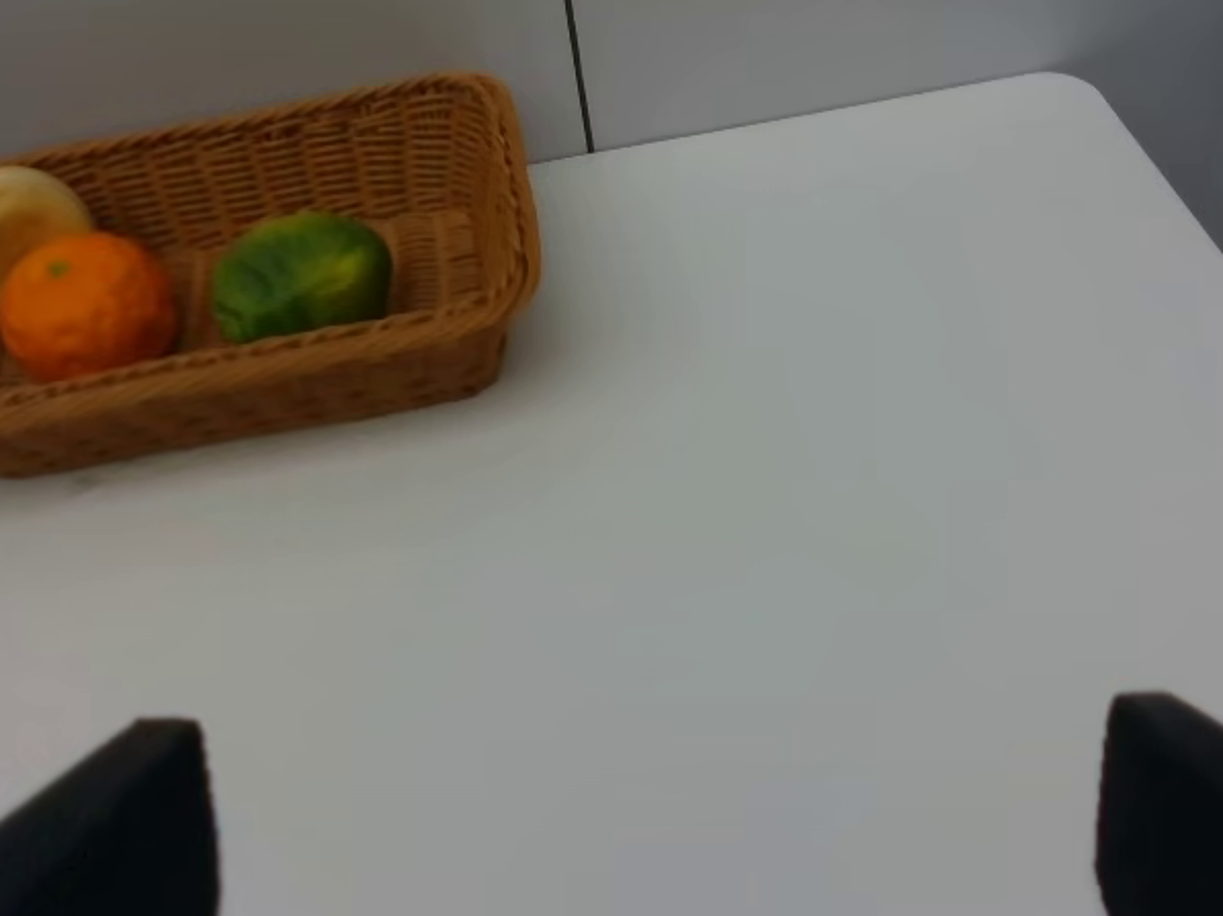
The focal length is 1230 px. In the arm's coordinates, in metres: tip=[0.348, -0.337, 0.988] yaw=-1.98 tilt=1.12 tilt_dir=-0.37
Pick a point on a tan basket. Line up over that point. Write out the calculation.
Tan basket: pixel (269, 394)
Where the gripper would land: below the picture
Gap right in the picture ≈ -0.170 m
Gap up in the picture ≈ 0.310 m
Picture right, in the arm's axes = (cos(yaw), sin(yaw)) = (cos(-1.98), sin(-1.98)) = (-0.398, -0.917)
Picture up, in the arm's axes = (-sin(yaw), cos(yaw)) = (0.917, -0.398)
Move = gap right * picture right + gap up * picture up = -0.170 * (-0.398, -0.917) + 0.310 * (0.917, -0.398) = (0.352, 0.033) m
Target = tip + move = (0.348, -0.337) + (0.352, 0.033) = (0.700, -0.304) m
Distance to move = sqrt(0.352^2 + 0.033^2) = 0.354 m
Lined up before moving (within 0.02 m)? 0.354 >= 0.02, so no
